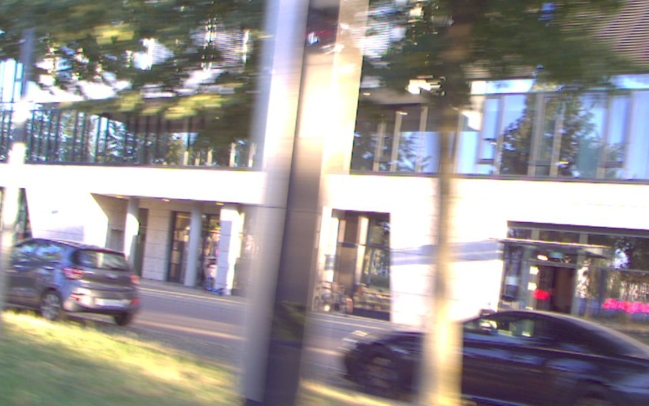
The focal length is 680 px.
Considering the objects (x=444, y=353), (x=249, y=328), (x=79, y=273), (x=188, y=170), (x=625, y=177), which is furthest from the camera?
(x=188, y=170)

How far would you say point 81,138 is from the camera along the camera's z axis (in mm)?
33384

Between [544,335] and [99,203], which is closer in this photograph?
[544,335]

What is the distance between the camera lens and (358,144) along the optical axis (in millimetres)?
23851

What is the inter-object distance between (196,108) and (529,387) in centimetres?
455

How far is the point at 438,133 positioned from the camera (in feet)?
20.7

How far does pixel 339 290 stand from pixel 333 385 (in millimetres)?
15514

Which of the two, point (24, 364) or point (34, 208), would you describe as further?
point (34, 208)

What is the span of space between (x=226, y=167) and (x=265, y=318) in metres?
23.6

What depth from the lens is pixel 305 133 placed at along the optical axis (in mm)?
4141

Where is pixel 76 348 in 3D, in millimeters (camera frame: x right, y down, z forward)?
(-2992, 1720, 8621)

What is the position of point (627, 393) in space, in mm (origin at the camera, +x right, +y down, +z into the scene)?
(3174, 1890, 6636)

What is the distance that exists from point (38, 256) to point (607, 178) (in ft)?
45.9

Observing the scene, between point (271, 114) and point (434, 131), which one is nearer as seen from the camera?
point (271, 114)

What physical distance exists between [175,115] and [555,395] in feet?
16.1

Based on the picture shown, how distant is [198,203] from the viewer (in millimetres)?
29043

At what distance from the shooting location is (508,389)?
7378 millimetres

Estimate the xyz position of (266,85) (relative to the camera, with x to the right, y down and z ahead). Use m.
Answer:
(-0.33, -0.65, 4.25)

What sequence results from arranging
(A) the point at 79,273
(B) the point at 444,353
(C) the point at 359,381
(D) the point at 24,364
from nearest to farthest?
1. (B) the point at 444,353
2. (D) the point at 24,364
3. (C) the point at 359,381
4. (A) the point at 79,273

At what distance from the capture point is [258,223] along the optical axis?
162 inches

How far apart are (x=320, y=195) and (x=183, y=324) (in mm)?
12218

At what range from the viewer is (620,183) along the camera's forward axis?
58.7 feet

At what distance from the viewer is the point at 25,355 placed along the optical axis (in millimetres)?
7666
